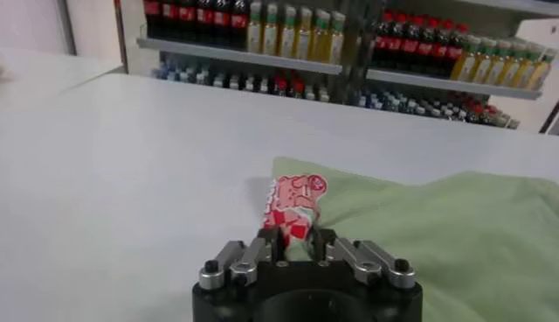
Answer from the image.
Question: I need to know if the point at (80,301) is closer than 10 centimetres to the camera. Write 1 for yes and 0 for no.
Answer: 0

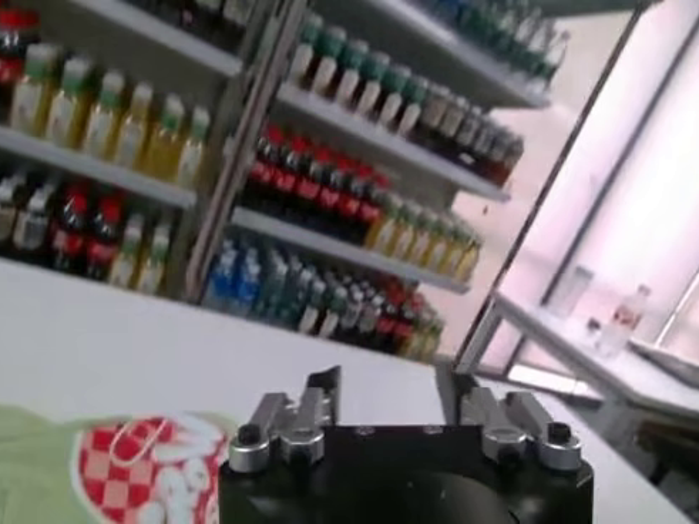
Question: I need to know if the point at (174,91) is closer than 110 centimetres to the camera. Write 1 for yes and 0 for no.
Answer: 0

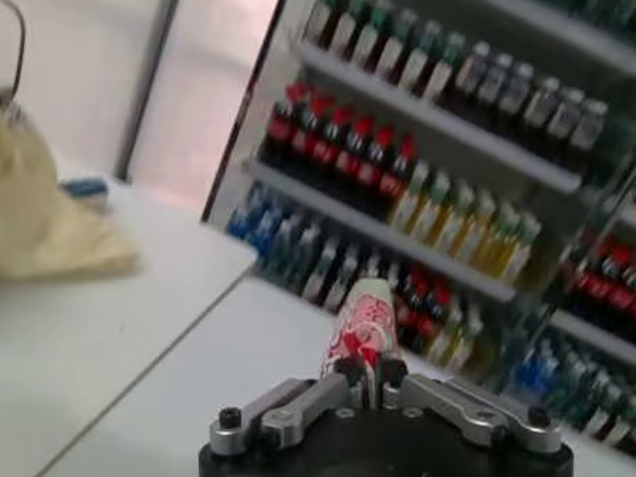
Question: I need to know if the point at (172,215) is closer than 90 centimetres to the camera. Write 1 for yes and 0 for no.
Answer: 1

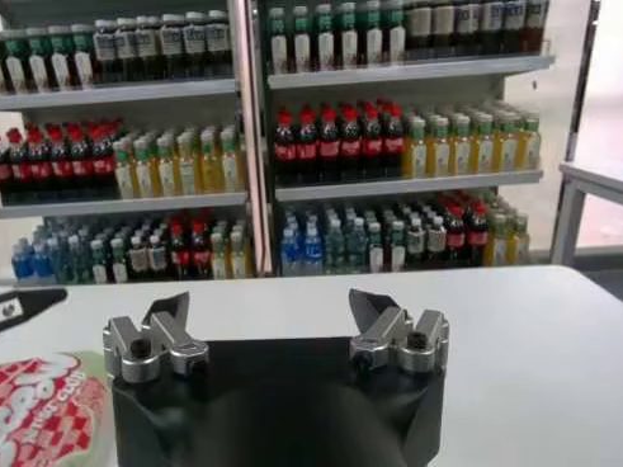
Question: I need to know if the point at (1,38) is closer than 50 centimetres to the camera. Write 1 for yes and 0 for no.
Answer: 0

